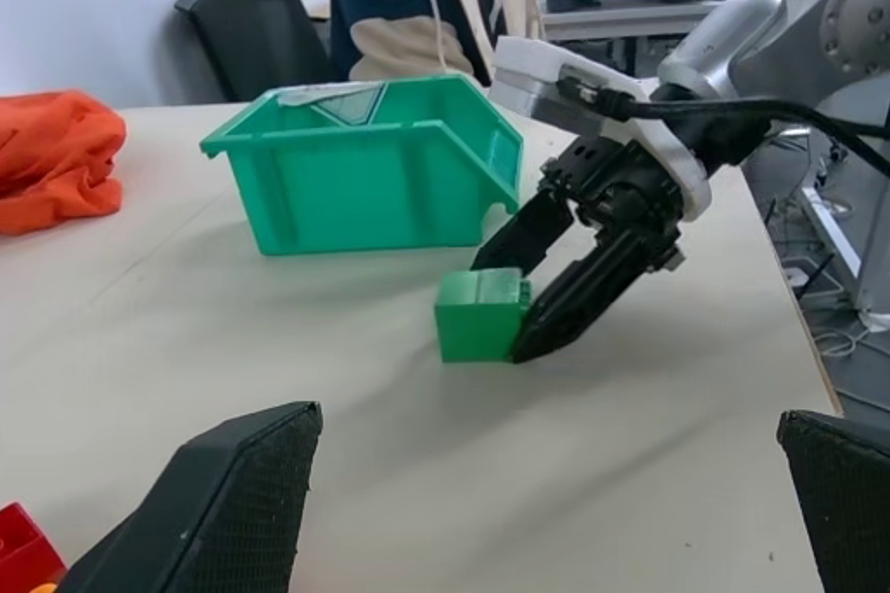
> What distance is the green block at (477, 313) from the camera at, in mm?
roughly 307 millimetres
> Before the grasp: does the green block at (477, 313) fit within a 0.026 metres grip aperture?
no
